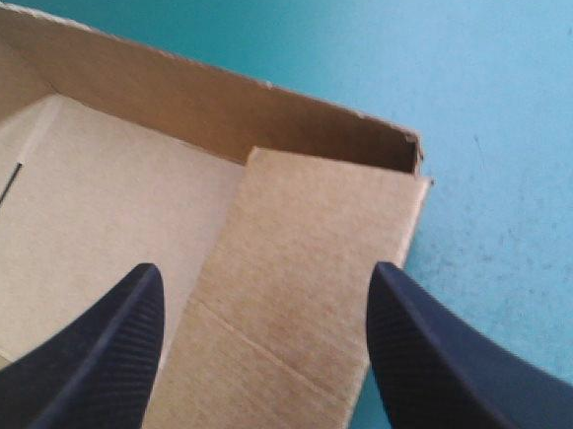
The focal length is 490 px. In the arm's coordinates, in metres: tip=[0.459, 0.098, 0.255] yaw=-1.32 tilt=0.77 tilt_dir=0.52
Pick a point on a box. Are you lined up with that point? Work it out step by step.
Box: pixel (110, 203)
Going straight down, the gripper lands at: (304, 321)
Gap right in the image ~ -0.149 m
Gap up in the image ~ 0.087 m
Image right, in the arm's axes = (cos(yaw), sin(yaw)) = (cos(-1.32), sin(-1.32)) = (0.248, -0.969)
Image up, in the arm's axes = (-sin(yaw), cos(yaw)) = (0.969, 0.248)
Move = gap right * image right + gap up * image up = -0.149 * (0.248, -0.969) + 0.087 * (0.969, 0.248) = (0.047, 0.166) m
Target = tip + move = (0.459, 0.098) + (0.047, 0.166) = (0.506, 0.264) m
Length of the move = sqrt(0.047**2 + 0.166**2) = 0.173 m
Lined up (within 0.02 m)? 0.173 >= 0.02, so no
